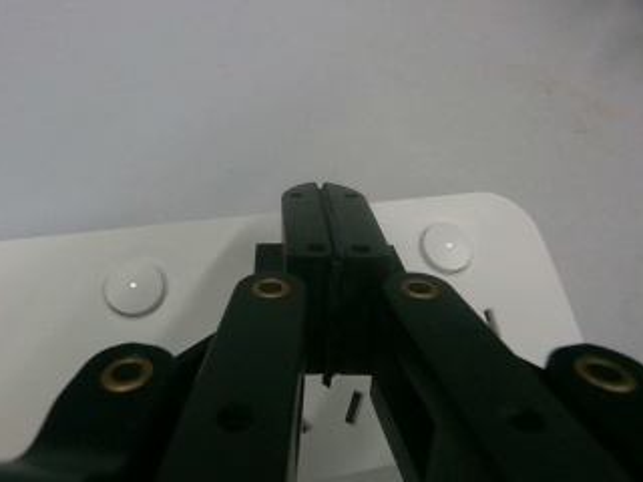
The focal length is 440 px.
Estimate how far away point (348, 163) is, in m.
0.167
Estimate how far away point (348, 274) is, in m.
0.082
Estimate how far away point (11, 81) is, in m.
0.165
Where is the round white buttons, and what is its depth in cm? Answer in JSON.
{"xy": [135, 288], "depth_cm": 10.8}
